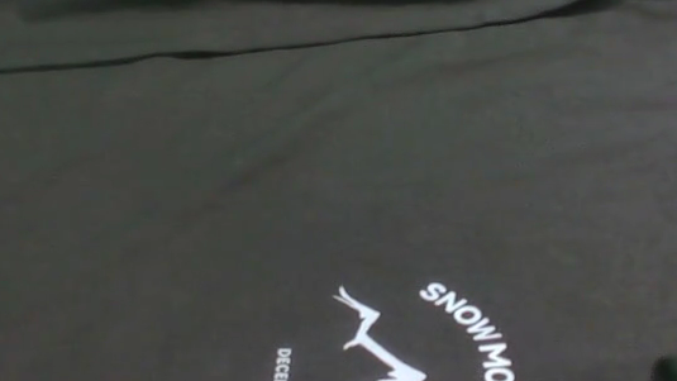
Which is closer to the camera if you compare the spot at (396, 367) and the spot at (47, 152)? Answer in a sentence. Comparing the spot at (396, 367) with the spot at (47, 152), the nearer to the camera is the spot at (396, 367).
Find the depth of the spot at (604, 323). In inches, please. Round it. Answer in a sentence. From the lens, the spot at (604, 323) is about 15 inches away.
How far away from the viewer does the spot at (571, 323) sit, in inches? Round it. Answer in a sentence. The spot at (571, 323) lies at roughly 15 inches from the camera.
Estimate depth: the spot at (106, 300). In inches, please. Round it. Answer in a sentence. The estimated depth of the spot at (106, 300) from the camera is 16 inches.
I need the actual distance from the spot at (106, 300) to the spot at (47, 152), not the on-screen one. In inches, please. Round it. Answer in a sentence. Going straight from the spot at (106, 300) to the spot at (47, 152) covers 4 inches.
